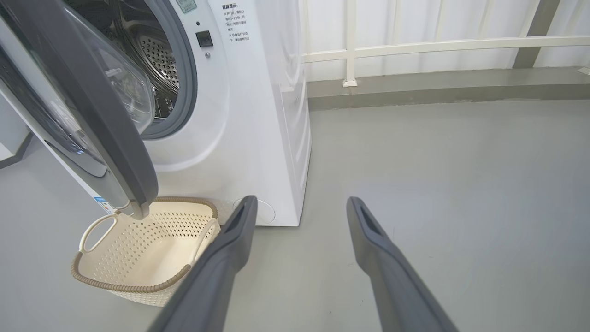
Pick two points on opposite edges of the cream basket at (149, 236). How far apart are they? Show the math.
Real span ~ 23.2 cm
Endpoints: (126, 298), (164, 197)
Span in the image = sqrt((164 - 126)**2 + (298 - 197)**2) = 108 px
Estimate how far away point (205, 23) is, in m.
0.32
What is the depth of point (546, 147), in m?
0.70
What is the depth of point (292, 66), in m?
0.50
